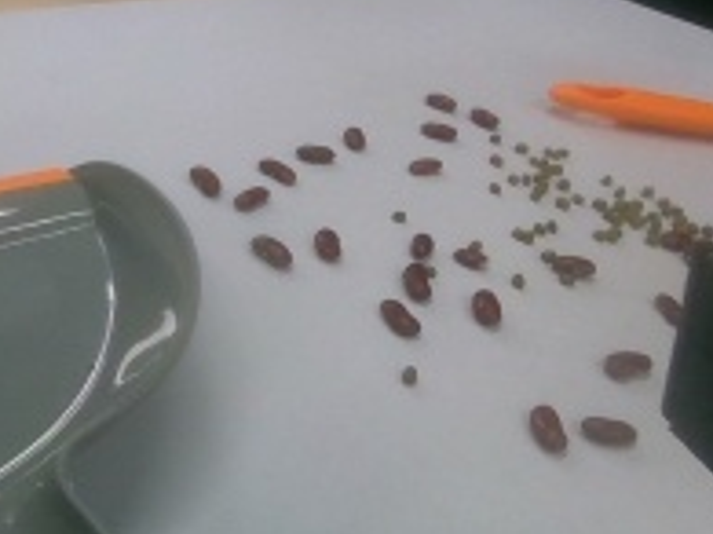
Need the farther of pixel (484, 246) and pixel (93, 202) from the camera.
=> pixel (484, 246)
In terms of depth, which comes first from the camera: pixel (564, 469) or pixel (532, 349)?
=> pixel (564, 469)
Could you estimate how far pixel (49, 404) is from the camera?
=> 195 millimetres
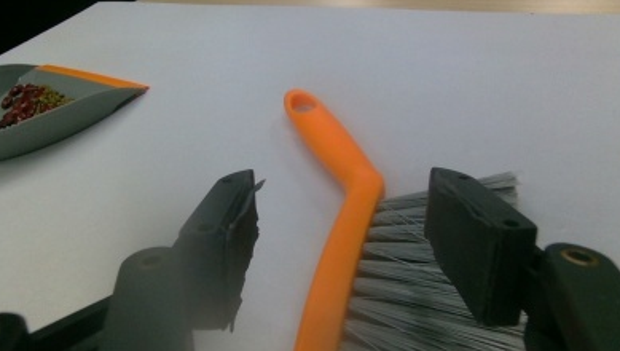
Need the farther of pixel (432, 128) and pixel (207, 283) from the camera.
=> pixel (432, 128)
In terms of depth, which comes first from the camera: pixel (604, 187) or pixel (182, 206)?
=> pixel (604, 187)
Could you estimate how far pixel (262, 189) is from the camera?
=> 198 millimetres
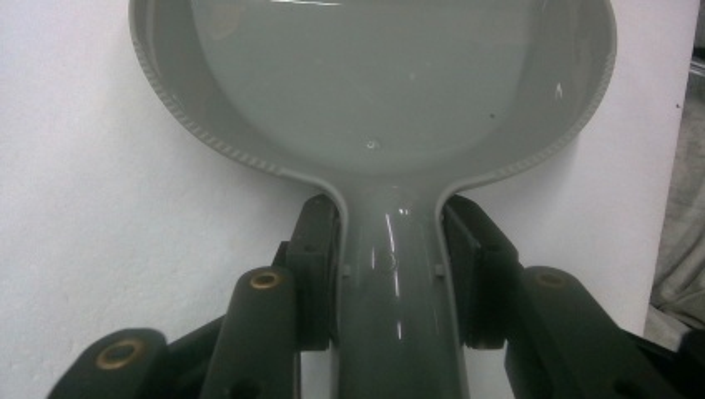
Need the farther of pixel (381, 285) and pixel (572, 153) from the camera.
=> pixel (572, 153)
In terms of depth, which comes first from the camera: pixel (496, 40) or pixel (251, 205)?
=> pixel (251, 205)
Could you estimate how far pixel (644, 369) is from the camera?
=> 47 millimetres
